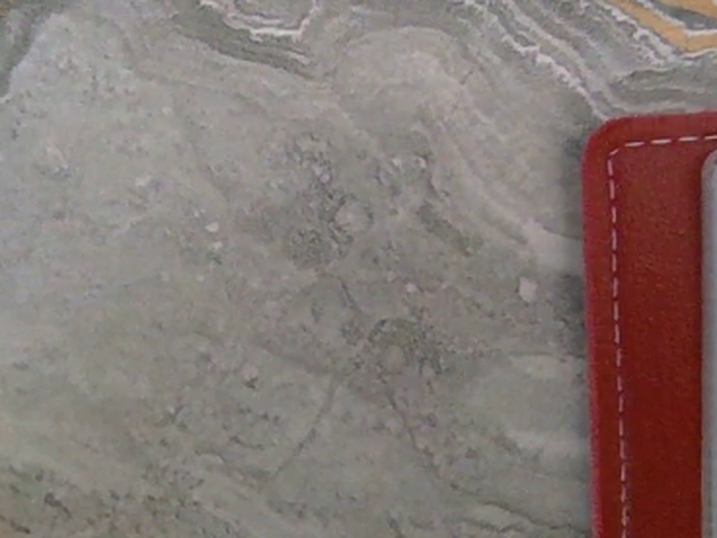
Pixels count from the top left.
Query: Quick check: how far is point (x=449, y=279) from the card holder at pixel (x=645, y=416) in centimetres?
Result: 3.0 centimetres
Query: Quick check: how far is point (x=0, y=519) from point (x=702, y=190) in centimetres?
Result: 10.1 centimetres
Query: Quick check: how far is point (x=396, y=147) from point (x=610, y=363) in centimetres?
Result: 3.9 centimetres
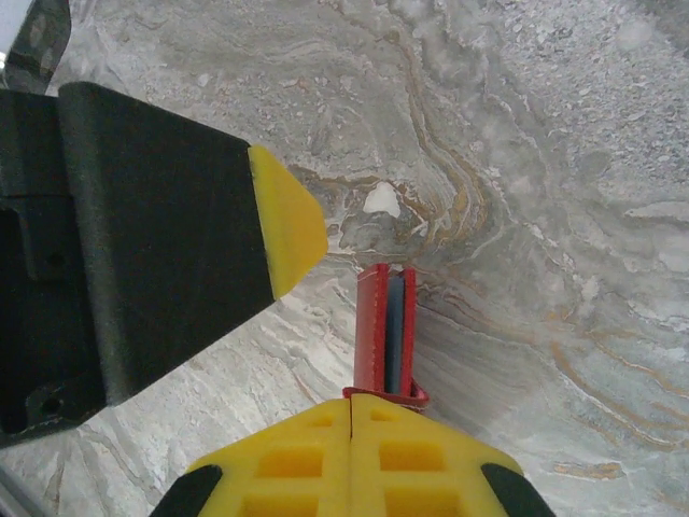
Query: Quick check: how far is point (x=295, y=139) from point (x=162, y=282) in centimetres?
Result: 19.3 centimetres
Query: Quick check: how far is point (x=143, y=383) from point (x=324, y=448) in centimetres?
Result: 3.5 centimetres
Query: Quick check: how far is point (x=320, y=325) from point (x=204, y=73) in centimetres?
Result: 20.8 centimetres
